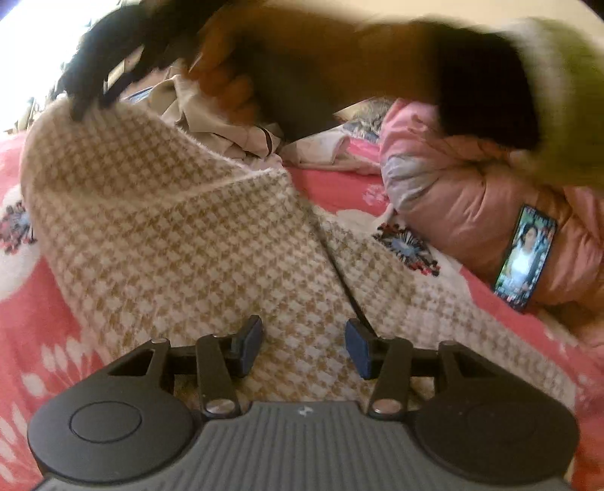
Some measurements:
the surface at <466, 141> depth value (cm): 31
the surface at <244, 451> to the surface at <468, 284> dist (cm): 37
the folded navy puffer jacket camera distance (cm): Not visible
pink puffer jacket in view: Yes
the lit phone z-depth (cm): 31
